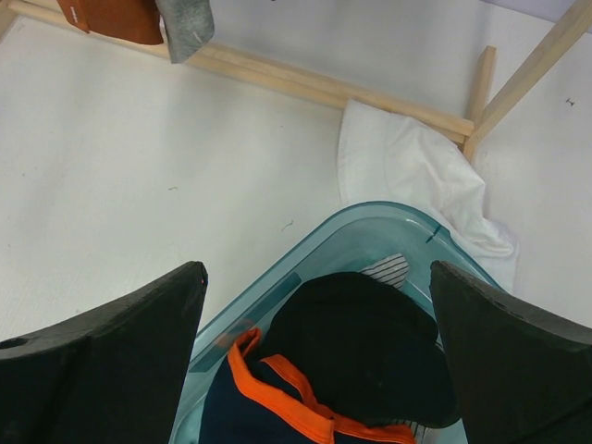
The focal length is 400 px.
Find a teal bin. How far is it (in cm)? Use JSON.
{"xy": [375, 230], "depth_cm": 37.9}
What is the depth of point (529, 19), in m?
0.55
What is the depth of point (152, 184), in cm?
44.8
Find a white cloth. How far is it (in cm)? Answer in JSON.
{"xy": [404, 166], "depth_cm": 43.9}
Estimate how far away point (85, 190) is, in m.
0.44
